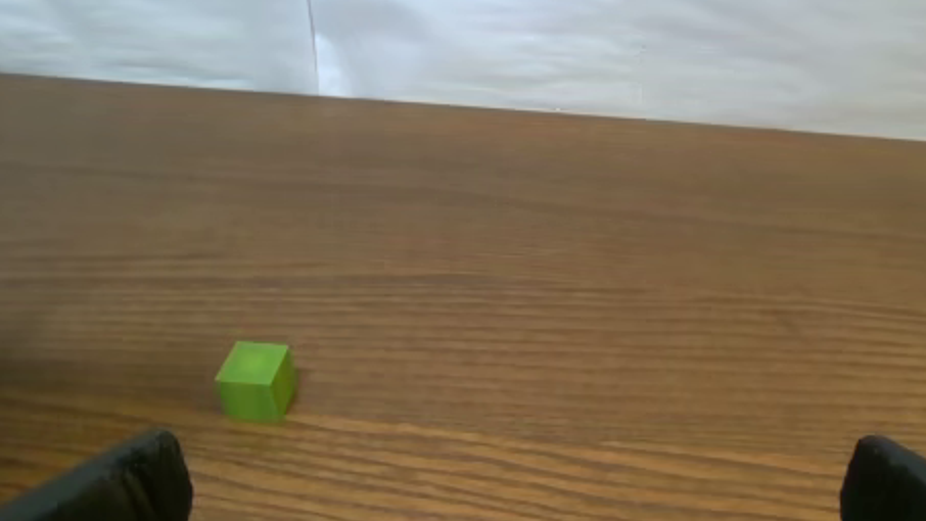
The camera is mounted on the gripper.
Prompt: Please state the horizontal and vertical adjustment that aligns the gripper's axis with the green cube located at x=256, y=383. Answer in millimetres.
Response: Left: 122 mm; down: 121 mm

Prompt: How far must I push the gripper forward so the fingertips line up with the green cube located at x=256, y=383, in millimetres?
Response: 172 mm

